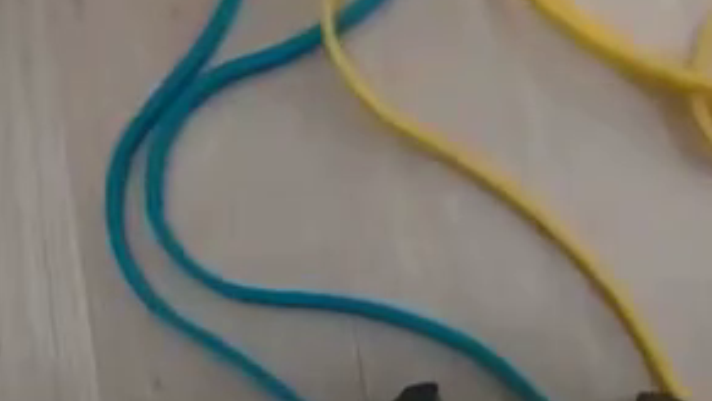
distance from camera to the surface at (x=358, y=111)?
A. 0.174 m
B. 0.274 m
C. 0.110 m
D. 0.432 m
Answer: C
what is distance of the surface at (x=700, y=326) to the camera
A. 0.638 m
B. 0.185 m
C. 0.343 m
D. 0.099 m
Answer: D
In this picture, how far from the camera is the surface at (x=69, y=348)?
A. 0.107 m
B. 0.058 m
Answer: A
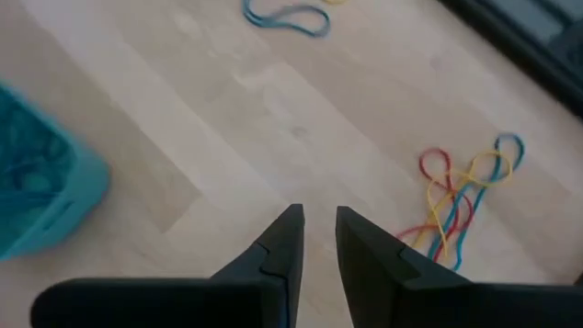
distance from camera to the surface at (x=431, y=220)?
A. 0.565 m
B. 0.263 m
C. 1.215 m
Answer: B
what is distance of the surface at (x=47, y=268) to the camera
A. 0.526 m
B. 0.245 m
Answer: B
In this picture, how far from the camera is the surface at (x=331, y=240)?
A. 0.257 m
B. 0.146 m
C. 0.083 m
Answer: A
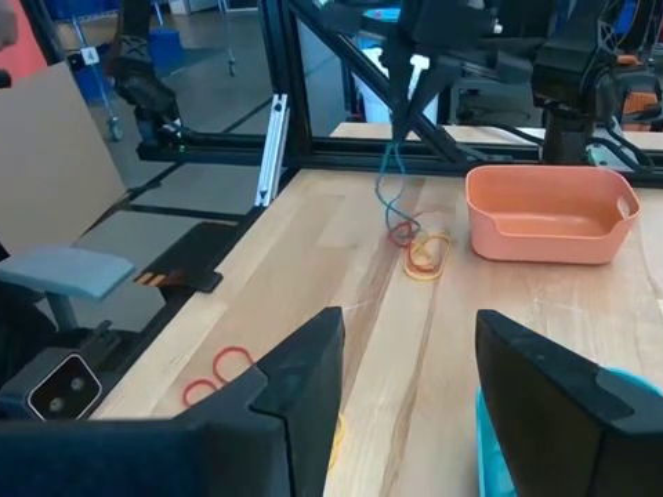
distance from camera to the surface at (x=388, y=380)?
A. 0.647 m
B. 0.334 m
Answer: B
what is distance of the surface at (x=145, y=216) to the camera
A. 2.379 m
B. 0.900 m
C. 1.463 m
D. 0.554 m
Answer: A
In this picture, how far from the camera is the surface at (x=310, y=79)?
A. 1.234 m
B. 2.539 m
C. 5.222 m
D. 0.600 m
Answer: D
